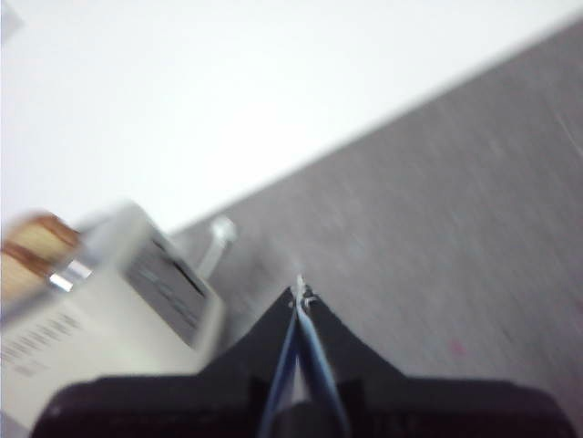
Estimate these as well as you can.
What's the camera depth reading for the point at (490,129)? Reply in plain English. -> The camera is 0.554 metres from the point at (490,129).
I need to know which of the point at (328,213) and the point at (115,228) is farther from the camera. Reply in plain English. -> The point at (328,213), I'd say.
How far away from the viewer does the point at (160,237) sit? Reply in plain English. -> That's 0.440 metres.
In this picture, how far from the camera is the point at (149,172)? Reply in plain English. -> 0.849 metres.
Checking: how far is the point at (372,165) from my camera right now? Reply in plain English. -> The point at (372,165) sits about 0.659 metres away.
